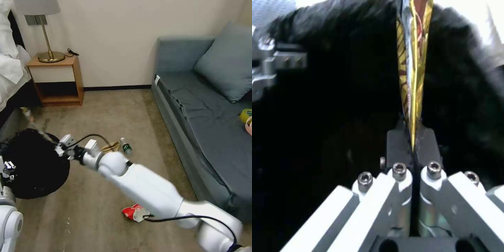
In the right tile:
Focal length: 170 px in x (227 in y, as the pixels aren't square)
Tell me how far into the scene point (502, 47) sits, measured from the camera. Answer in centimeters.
70.9 centimeters
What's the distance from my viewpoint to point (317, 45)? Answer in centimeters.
17.6 centimeters
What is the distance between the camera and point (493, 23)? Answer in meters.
0.662 meters
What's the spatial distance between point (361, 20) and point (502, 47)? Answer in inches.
31.5 inches
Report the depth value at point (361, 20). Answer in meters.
0.169 meters
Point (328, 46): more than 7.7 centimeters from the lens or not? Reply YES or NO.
YES
